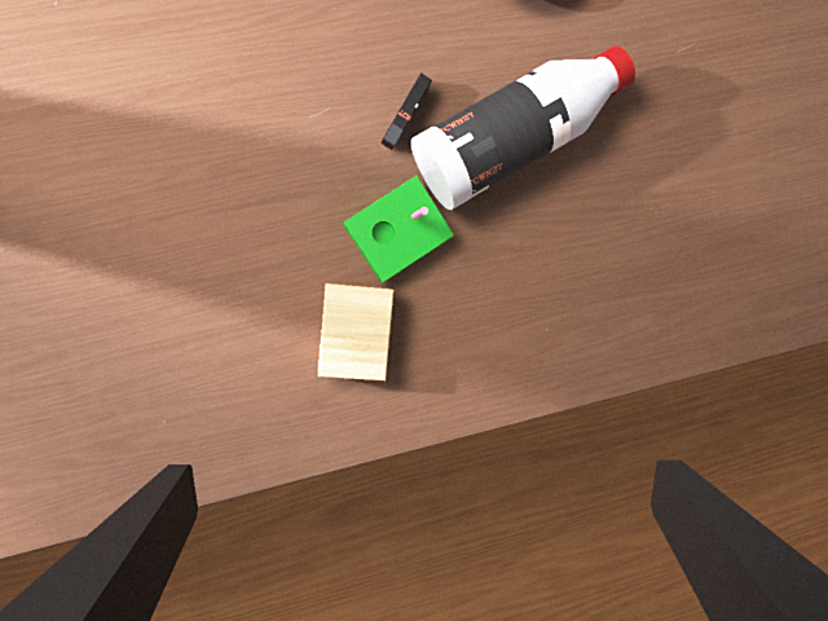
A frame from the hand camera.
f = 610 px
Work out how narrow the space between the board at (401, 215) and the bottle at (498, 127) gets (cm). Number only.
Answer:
0.6
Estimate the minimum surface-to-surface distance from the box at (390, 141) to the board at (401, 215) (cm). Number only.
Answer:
2.5
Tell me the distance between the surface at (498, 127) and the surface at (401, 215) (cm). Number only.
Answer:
8.8
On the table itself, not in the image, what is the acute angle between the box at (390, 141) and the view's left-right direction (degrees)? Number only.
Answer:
60
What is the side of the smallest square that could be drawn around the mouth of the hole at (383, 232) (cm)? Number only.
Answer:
1.6
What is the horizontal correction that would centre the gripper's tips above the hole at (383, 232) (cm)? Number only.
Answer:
8.0
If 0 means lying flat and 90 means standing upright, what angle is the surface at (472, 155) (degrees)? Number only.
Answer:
8
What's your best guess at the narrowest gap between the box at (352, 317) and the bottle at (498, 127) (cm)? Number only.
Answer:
6.8
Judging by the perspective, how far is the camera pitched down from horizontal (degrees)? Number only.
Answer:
80
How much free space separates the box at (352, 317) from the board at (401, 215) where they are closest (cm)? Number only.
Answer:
0.4
